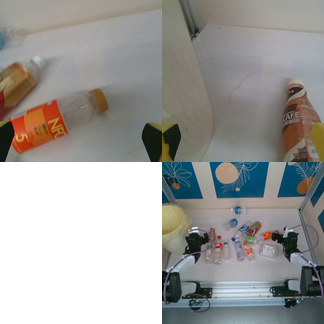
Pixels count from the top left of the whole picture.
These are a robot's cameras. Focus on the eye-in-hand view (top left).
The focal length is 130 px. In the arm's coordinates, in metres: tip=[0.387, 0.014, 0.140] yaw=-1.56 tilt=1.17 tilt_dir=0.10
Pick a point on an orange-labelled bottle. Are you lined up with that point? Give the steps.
Orange-labelled bottle: at (56, 123)
Where the gripper would land if it went straight down: (95, 159)
Gap right in the image: about -0.046 m
Gap up in the image: about 0.038 m
Image right, in the arm's axes = (cos(yaw), sin(yaw)) = (cos(-1.56), sin(-1.56)) = (0.011, -1.000)
Image up, in the arm's axes = (-sin(yaw), cos(yaw)) = (1.000, 0.011)
Move = gap right * image right + gap up * image up = -0.046 * (0.011, -1.000) + 0.038 * (1.000, 0.011) = (0.037, 0.046) m
Goal = tip + move = (0.387, 0.014) + (0.037, 0.046) = (0.424, 0.060) m
Length of the move = sqrt(0.037^2 + 0.046^2) = 0.059 m
Lined up (within 0.02 m)? 0.059 >= 0.02, so no
